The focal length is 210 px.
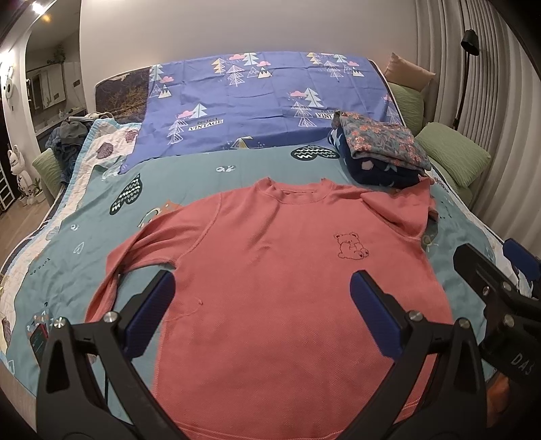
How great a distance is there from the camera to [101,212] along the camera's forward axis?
540 mm

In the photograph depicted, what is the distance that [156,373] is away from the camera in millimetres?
150

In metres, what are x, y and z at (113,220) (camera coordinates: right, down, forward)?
(-0.428, 0.020, 0.493)

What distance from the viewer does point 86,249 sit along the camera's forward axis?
0.421 m

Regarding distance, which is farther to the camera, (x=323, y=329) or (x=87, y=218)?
(x=87, y=218)

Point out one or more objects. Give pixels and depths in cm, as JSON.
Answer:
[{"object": "blue tree-print sheet", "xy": [257, 102], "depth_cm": 92.1}, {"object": "salmon-pink long-sleeved shirt", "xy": [271, 271], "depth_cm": 25.5}]

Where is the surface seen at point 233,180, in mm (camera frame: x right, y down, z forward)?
(-60, -71, 442)

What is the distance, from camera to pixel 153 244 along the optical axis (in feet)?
1.011

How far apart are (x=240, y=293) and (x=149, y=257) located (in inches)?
6.88

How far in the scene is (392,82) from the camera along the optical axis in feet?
3.379

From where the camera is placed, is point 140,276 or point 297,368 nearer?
point 297,368

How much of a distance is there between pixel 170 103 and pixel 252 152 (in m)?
0.783

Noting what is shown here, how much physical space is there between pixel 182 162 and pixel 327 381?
611 millimetres

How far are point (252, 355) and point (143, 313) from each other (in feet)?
0.484

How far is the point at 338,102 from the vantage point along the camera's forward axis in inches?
37.77

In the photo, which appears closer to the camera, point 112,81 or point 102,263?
point 102,263

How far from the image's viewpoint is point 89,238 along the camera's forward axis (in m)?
0.456

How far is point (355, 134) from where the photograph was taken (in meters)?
0.403
